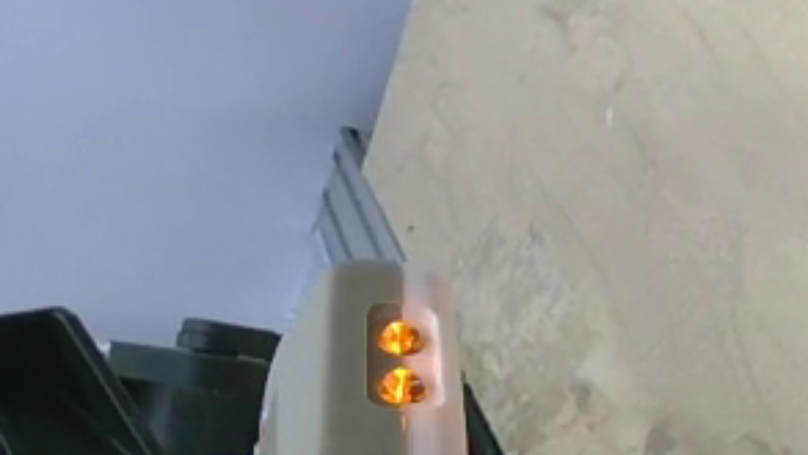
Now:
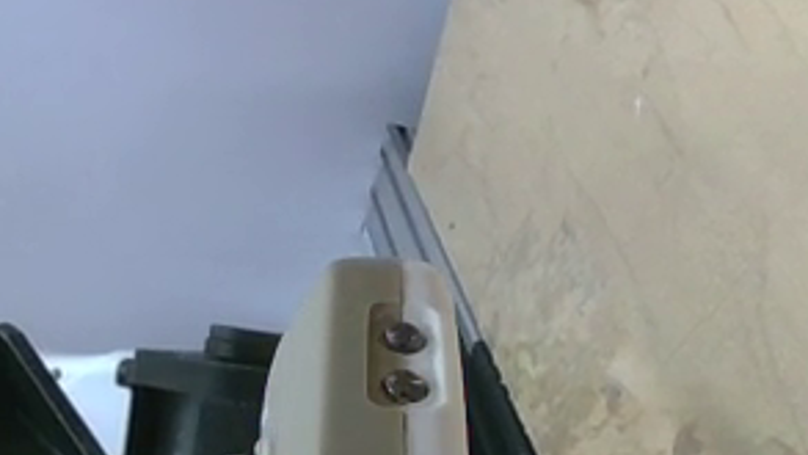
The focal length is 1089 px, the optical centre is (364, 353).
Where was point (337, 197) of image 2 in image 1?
[290, 197]
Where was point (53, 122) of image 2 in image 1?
[8, 115]
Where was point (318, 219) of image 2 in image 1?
[270, 218]
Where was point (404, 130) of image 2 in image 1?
[357, 134]
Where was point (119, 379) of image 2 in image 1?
hidden
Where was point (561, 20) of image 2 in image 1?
[528, 33]
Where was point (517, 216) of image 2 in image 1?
[480, 221]
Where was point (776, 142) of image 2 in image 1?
[750, 157]
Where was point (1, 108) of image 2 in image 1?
out of view
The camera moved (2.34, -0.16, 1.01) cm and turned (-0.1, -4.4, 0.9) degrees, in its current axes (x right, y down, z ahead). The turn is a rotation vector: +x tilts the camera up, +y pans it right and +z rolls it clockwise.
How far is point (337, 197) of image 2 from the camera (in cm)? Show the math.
In image 1: (290, 197)
Lens distortion: small
Without the rotation = (290, 197) rotated by (0.1, 4.4, -0.9) degrees = (371, 196)
Parallax in x = 371 - 337 = 34 px
Pixels from centre = 371 - 364 = 7 px
Depth = (focal length × move right - pixels from centre × move ahead) / parallax = (1089 × 2.34 - 7 × 1.01) / 34 = (2548.26 - 7.07) / 34 = 2541.19 / 34 = 74.7 cm
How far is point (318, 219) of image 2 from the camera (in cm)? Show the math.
In image 1: (270, 218)
Lens distortion: small
Without the rotation = (270, 218) rotated by (0.1, 4.4, -0.9) degrees = (352, 217)
Parallax in x = 352 - 318 = 34 px
Pixels from centre = 352 - 364 = -12 px
Depth = (focal length × move right - pixels from centre × move ahead) / parallax = (1089 × 2.34 - (-12) × 1.01) / 34 = (2548.26 - (-12.12)) / 34 = 2560.38 / 34 = 75.3 cm
